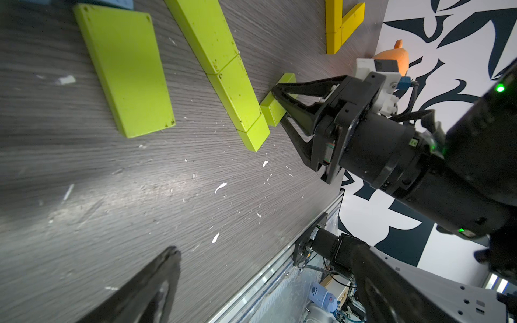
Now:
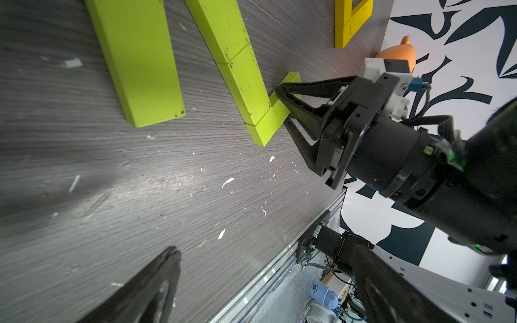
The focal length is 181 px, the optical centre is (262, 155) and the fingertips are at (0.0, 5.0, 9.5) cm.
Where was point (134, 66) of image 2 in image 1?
[126, 79]
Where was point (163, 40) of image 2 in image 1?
[152, 53]
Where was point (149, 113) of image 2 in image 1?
[140, 125]
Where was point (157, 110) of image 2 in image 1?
[148, 121]
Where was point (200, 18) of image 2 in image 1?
[189, 33]
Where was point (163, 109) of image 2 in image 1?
[153, 120]
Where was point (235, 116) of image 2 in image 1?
[226, 123]
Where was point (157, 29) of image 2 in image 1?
[146, 45]
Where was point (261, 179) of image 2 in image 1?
[255, 184]
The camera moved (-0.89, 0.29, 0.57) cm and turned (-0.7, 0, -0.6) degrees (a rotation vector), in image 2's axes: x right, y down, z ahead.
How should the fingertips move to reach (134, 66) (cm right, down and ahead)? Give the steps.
In image 1: (126, 79)
Lens distortion: small
Without the rotation = (126, 79) rotated by (0.7, 0, 0.6) degrees = (126, 75)
Parallax in y = 75 - 66 = 9 px, too small to triangulate
Estimated depth ≈ 9.2 cm
Right of the camera ≈ -6.5 cm
Down from the camera ≈ -4.3 cm
Offset = (right, down, depth) - fingertips = (-6.5, -4.3, 9.2) - (0.0, 5.0, 9.5) = (-6.5, -9.3, -0.3) cm
Between the fingers? no
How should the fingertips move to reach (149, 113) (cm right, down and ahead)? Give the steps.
In image 1: (140, 125)
Lens distortion: small
Without the rotation = (140, 125) rotated by (0.7, 0, 0.6) degrees = (140, 121)
Parallax in x = 140 - 149 = -9 px, too small to triangulate
Estimated depth ≈ 10.3 cm
Right of the camera ≈ -6.5 cm
Down from the camera ≈ -2.2 cm
Offset = (right, down, depth) - fingertips = (-6.5, -2.2, 10.3) - (0.0, 5.0, 9.5) = (-6.5, -7.2, 0.8) cm
Between the fingers? no
